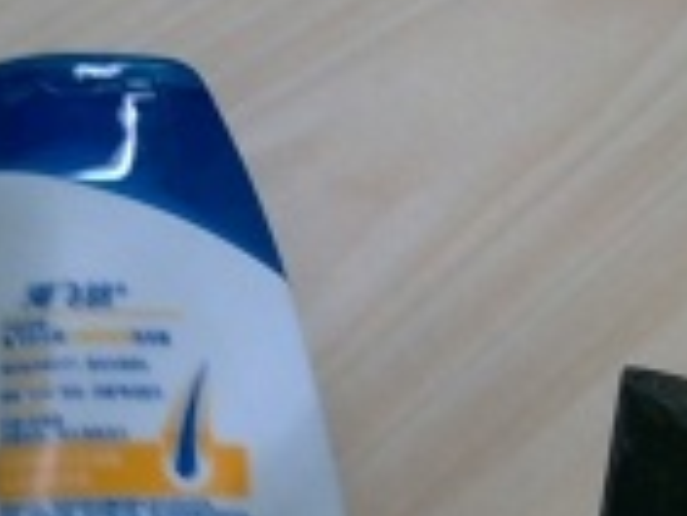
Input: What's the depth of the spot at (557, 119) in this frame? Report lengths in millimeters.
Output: That's 217 mm.
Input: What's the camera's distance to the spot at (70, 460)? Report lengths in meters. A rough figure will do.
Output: Approximately 0.14 m.
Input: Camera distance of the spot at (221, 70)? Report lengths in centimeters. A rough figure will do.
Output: Depth: 21 cm.
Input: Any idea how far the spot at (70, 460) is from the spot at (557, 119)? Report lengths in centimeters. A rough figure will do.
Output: Roughly 12 cm.
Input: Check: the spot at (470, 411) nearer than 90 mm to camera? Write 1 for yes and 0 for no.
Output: 0
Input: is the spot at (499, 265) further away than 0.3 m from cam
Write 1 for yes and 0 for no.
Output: 0
